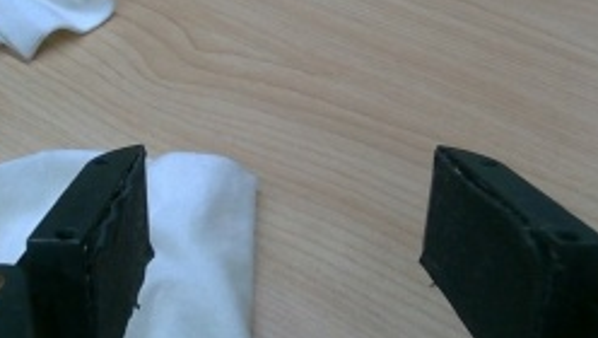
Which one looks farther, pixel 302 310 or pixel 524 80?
pixel 524 80

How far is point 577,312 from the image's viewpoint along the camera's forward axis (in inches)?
2.89

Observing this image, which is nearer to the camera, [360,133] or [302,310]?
[302,310]

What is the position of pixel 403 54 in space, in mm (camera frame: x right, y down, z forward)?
(48, -54, 249)

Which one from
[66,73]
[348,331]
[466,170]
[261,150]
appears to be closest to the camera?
[466,170]

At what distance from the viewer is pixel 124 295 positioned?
0.271 ft

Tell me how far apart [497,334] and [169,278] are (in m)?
0.103

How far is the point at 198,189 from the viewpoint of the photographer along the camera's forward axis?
6.62 inches

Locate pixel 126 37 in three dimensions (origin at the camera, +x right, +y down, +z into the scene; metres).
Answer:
(-0.086, -0.065, 0.250)

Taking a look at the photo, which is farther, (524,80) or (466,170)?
(524,80)

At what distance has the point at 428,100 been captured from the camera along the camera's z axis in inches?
9.11

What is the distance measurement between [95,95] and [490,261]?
193mm

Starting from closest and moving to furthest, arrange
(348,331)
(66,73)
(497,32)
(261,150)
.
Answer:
(348,331) → (261,150) → (66,73) → (497,32)

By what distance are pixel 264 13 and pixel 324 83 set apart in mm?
58

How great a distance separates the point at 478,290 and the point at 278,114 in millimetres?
148

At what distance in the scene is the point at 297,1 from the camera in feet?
0.891

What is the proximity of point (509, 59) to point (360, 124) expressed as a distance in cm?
8.3

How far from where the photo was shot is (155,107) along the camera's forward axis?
8.78 inches

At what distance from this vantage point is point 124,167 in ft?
0.290

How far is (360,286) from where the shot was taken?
0.586 ft

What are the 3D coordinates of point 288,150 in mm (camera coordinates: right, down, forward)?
(-5, -7, 212)

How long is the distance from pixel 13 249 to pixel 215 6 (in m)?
0.157

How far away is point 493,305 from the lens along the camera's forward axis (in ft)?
0.272
